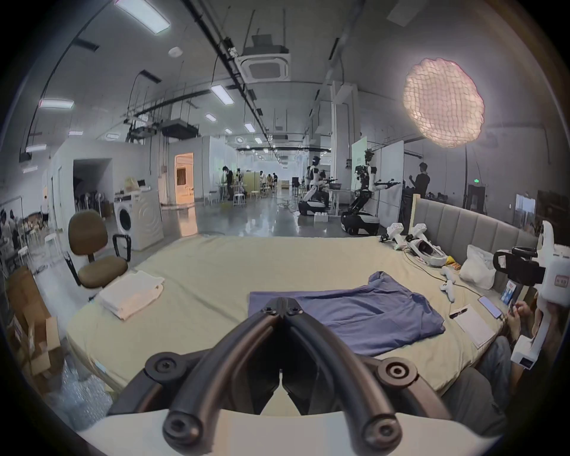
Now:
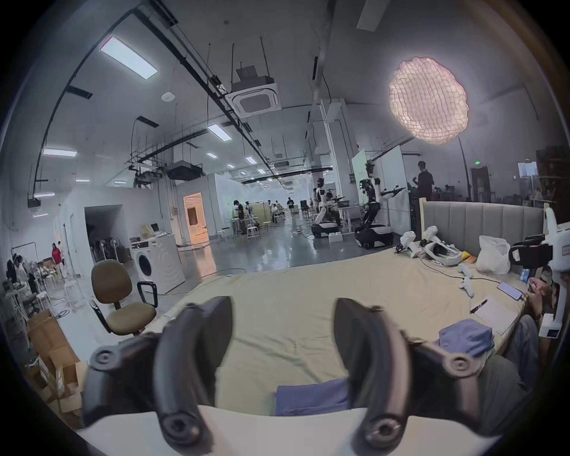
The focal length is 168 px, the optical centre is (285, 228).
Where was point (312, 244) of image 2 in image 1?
[297, 220]
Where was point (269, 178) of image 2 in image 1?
[265, 149]
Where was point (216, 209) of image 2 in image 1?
[206, 171]
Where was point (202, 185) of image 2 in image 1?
[195, 145]
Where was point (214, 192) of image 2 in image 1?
[207, 155]
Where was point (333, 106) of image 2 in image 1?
[344, 89]
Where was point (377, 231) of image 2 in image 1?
[363, 218]
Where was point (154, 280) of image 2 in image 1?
[131, 234]
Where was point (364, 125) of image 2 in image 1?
[371, 115]
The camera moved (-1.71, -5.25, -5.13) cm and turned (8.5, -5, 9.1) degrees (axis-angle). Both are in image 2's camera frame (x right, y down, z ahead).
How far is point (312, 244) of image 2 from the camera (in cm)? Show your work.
In image 1: (297, 220)
Lens distortion: small
Without the rotation = (297, 220) rotated by (-8.5, 5, -9.1) degrees = (312, 242)
Parallax in y = 242 - 244 = -2 px, too small to triangulate
Depth ≈ 392.4 cm
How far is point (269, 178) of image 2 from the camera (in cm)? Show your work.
In image 1: (265, 149)
Lens distortion: too large to triangulate
Depth ≈ 763.7 cm
